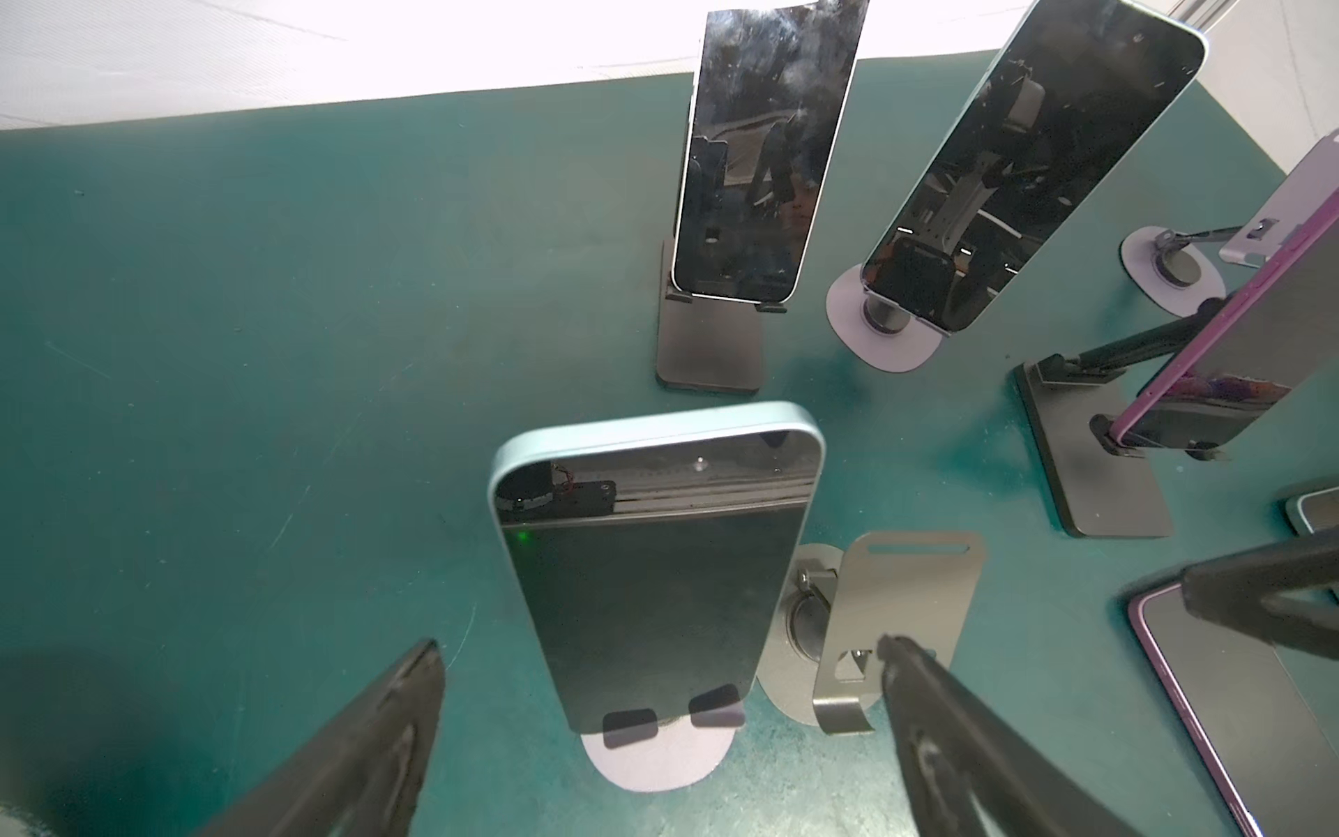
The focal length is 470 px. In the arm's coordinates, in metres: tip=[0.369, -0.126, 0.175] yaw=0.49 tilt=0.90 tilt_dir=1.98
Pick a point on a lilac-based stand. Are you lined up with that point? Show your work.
Lilac-based stand: pixel (651, 765)
Spot straight below the gripper: (640, 658)
Error right in the picture ≈ 0.013 m
Error up in the picture ≈ -0.049 m
Picture right, in the arm's axes = (cos(yaw), sin(yaw)) = (cos(0.49), sin(0.49)) = (0.882, 0.471)
Picture up, in the arm's axes = (-sin(yaw), cos(yaw)) = (-0.471, 0.882)
Move = error right × picture right + error up × picture up = 0.013 × (0.882, 0.471) + (-0.049) × (-0.471, 0.882) = (0.035, -0.037) m
Goal = tip + move = (0.369, -0.126) + (0.035, -0.037) = (0.404, -0.163) m
Distance to move = √(0.035² + (-0.037)²) = 0.051 m
Lined up (within 0.02 m)? 0.051 ≥ 0.02, so no
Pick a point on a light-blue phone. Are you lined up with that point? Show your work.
Light-blue phone: pixel (655, 572)
Spot straight below the gripper: (640, 658)
Error right in the picture ≈ 0.001 m
Error up in the picture ≈ 0.020 m
Picture right, in the arm's axes = (cos(yaw), sin(yaw)) = (cos(0.49), sin(0.49)) = (0.882, 0.471)
Picture up, in the arm's axes = (-sin(yaw), cos(yaw)) = (-0.471, 0.882)
Move = error right × picture right + error up × picture up = 0.001 × (0.882, 0.471) + 0.020 × (-0.471, 0.882) = (-0.009, 0.018) m
Goal = tip + move = (0.369, -0.126) + (-0.009, 0.018) = (0.360, -0.108) m
Distance to move = √((-0.009)² + 0.018²) = 0.02012 m
Lined up (within 0.02 m)? 0.02012 ≥ 0.02, so no
